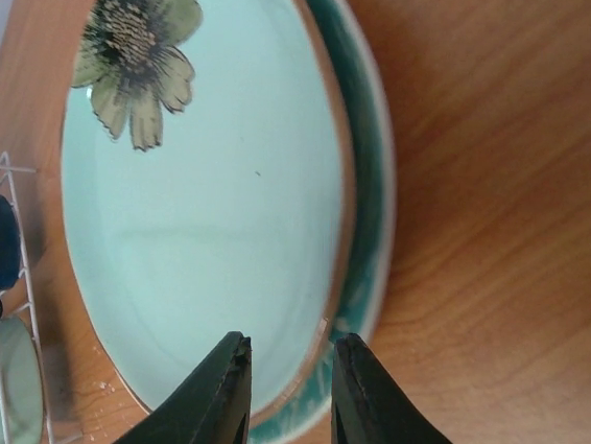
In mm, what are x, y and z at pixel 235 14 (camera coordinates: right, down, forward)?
(-21, -74, 143)

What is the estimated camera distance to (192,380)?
0.067 m

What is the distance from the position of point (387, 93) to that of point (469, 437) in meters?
0.110

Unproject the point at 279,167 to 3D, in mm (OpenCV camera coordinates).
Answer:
(-6, -19, 142)

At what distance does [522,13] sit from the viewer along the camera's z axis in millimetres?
106

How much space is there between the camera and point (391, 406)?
0.200 ft

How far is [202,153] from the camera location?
0.173 m

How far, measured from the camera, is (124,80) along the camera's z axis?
7.90 inches

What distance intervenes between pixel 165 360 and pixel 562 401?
0.530ft

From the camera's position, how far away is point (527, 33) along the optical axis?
106 millimetres

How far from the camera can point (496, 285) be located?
0.116 meters

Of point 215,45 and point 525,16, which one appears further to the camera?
point 215,45

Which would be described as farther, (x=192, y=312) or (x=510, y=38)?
(x=192, y=312)

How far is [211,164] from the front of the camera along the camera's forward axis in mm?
170

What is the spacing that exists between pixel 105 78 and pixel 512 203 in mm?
196

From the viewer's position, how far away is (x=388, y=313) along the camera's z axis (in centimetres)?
14.0

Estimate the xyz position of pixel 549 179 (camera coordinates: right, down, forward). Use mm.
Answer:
(66, -11, 106)

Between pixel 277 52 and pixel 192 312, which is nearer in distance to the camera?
pixel 277 52

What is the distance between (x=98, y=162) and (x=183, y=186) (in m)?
0.073

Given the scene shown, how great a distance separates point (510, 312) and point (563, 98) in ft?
0.191

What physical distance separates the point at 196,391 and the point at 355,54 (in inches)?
3.45

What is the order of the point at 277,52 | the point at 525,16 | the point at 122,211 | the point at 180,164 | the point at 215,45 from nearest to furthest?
the point at 525,16, the point at 277,52, the point at 215,45, the point at 180,164, the point at 122,211

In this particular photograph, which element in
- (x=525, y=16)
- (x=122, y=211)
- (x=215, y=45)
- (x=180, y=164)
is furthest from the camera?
(x=122, y=211)
